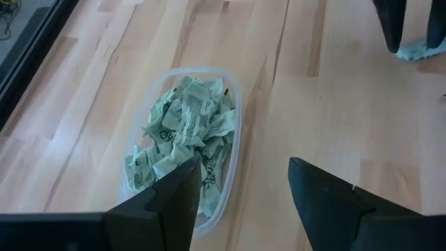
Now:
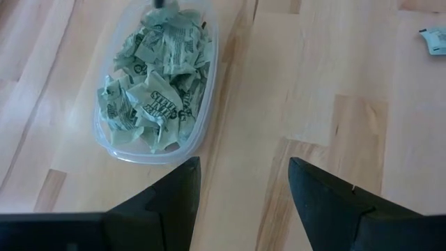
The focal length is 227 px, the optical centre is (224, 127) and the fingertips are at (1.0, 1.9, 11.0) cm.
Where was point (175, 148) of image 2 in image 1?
[205, 220]
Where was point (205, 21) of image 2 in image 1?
[227, 88]
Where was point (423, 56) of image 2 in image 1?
out of view
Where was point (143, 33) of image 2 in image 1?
[171, 100]
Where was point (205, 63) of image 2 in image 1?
[228, 132]
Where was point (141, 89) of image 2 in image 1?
[167, 162]
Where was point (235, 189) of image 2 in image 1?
out of view
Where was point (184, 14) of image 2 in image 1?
[204, 85]
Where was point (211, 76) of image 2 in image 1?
[235, 143]
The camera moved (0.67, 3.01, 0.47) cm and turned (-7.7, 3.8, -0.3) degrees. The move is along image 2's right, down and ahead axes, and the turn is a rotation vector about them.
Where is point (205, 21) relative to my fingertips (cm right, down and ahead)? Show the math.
Match in image 1: (227, 88)
Lens distortion: small
Corrected for the turn = (227, 88) rotated by (7.7, -3.8, 0.3) degrees = (212, 56)
Shift in y = 56 − 21 = 35 px
Pixels from centre = 56 − 127 = -71 px
Depth = (focal length × move down − pixels from centre × move ahead) / shift = (227 × 3.01 − (-71) × 0.47) / 35 = (683.27 − (-33.37)) / 35 = 716.64 / 35 = 20.5 cm
Right of the camera ≈ -1.8 cm
Down from the camera ≈ -9.7 cm
Offset = (right, down, depth) − fingertips = (-1.8, -9.7, 20.5) − (1.0, 1.9, 11.0) = (-2.8, -11.6, 9.5) cm
Between the fingers? no
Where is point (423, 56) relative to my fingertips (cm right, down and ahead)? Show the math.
Match in image 1: out of view, so can't triangulate
Depth ≈ 19.4 cm
Right of the camera ≈ 17.3 cm
Down from the camera ≈ -6.2 cm
Offset = (right, down, depth) − fingertips = (17.3, -6.2, 19.4) − (1.0, 1.9, 11.0) = (16.3, -8.1, 8.4) cm
Between the fingers? no
